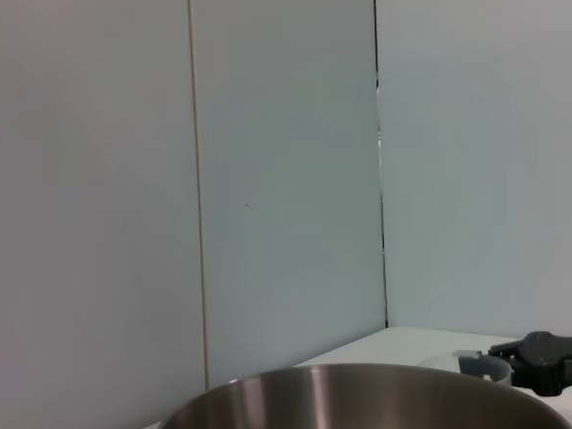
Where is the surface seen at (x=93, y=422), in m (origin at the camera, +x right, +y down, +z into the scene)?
(-0.170, 0.185, 0.531)

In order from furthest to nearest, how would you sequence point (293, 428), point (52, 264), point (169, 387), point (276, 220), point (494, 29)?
point (494, 29), point (276, 220), point (169, 387), point (52, 264), point (293, 428)

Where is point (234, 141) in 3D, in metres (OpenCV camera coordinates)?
(-0.059, -0.085, 0.685)

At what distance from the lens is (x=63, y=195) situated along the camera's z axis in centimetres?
51.2

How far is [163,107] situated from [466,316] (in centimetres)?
54.8

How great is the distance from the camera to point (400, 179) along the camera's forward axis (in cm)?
93.8

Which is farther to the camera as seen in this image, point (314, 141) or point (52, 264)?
point (314, 141)

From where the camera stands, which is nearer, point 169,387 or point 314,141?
point 169,387

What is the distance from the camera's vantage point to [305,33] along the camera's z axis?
807 millimetres

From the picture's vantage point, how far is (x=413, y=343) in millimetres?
840

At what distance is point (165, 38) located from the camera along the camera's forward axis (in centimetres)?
60.7

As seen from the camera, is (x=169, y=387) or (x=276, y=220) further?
(x=276, y=220)

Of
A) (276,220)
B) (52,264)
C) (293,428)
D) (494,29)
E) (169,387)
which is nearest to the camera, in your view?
(293,428)

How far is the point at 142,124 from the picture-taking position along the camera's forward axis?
579mm

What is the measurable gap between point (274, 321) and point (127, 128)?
1.001 ft

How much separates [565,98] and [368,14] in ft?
1.071

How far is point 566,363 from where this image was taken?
44.9cm

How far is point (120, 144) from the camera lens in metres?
0.559

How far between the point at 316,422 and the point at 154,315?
0.240 meters

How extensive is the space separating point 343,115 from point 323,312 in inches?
11.45

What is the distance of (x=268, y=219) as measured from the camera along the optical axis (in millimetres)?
730

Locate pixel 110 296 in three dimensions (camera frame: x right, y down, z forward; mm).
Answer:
(-161, 75, 547)

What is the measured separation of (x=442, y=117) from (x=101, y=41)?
53.2 centimetres
